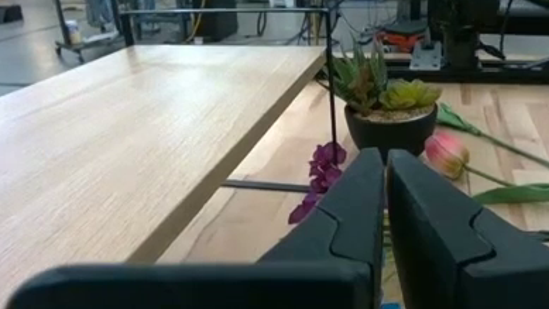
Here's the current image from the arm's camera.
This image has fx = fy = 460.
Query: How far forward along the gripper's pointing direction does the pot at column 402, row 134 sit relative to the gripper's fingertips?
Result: 34.8cm
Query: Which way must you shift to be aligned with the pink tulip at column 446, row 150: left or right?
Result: right
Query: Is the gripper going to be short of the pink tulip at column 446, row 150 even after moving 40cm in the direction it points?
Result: no
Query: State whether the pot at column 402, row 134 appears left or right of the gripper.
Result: right
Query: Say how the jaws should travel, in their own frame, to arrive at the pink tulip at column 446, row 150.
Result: right: 9.4cm, down: 16.2cm and forward: 32.0cm
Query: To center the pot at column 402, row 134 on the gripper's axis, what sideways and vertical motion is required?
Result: right: 5.3cm and down: 15.8cm
